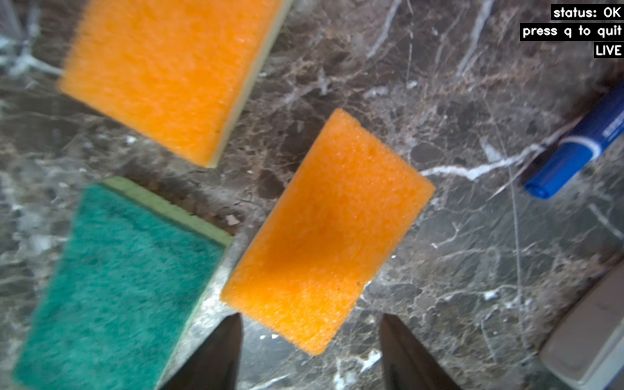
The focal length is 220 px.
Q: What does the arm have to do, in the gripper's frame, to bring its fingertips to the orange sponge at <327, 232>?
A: 1.1 cm right / 2.2 cm up / 3.4 cm forward
